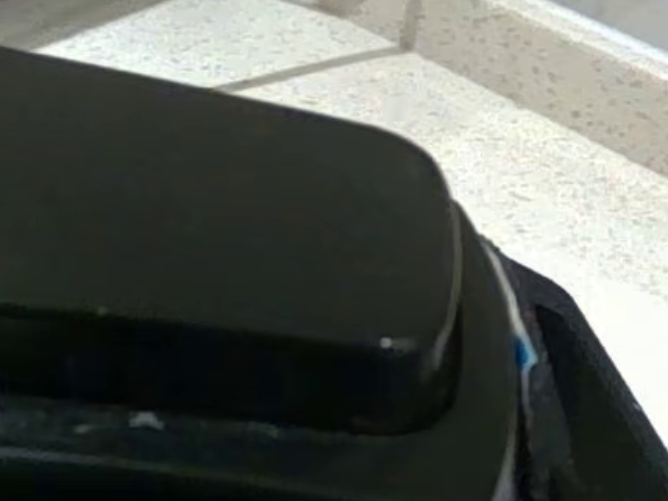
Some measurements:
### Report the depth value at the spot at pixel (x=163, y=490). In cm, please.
5.9 centimeters

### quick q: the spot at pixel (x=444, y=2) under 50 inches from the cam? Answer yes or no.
yes

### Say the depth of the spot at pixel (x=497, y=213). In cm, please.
42.2 centimeters

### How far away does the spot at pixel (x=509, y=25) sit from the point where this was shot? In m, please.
0.483 meters

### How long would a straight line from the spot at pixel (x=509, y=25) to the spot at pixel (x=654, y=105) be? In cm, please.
7.8 centimeters

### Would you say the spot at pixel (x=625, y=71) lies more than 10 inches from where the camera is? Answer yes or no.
yes

